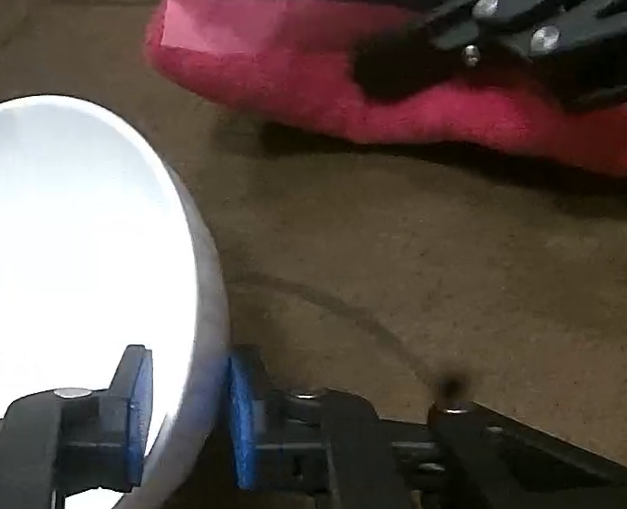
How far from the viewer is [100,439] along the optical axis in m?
0.093

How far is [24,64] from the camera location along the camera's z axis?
0.279m

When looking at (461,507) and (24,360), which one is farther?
(24,360)

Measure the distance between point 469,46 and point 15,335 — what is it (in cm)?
14.5

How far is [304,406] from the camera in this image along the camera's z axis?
0.105 metres

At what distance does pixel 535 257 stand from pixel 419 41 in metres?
0.069

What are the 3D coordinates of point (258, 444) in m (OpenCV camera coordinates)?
(-0.008, 0.029, 0.099)

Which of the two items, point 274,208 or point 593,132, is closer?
point 593,132

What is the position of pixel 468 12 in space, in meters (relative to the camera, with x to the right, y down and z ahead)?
(0.041, -0.060, 0.162)

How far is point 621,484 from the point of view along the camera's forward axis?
7.7 centimetres

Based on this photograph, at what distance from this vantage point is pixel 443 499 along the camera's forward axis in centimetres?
8.9

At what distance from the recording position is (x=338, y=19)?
0.184 metres

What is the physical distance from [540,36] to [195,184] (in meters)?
0.136

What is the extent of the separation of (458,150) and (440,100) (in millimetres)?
24

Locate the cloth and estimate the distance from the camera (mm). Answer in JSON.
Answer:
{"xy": [323, 84], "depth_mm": 199}

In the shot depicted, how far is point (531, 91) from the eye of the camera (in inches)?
6.71

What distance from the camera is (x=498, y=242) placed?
0.193 m

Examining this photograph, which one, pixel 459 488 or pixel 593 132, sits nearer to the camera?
pixel 459 488

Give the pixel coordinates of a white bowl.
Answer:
(17, 296)
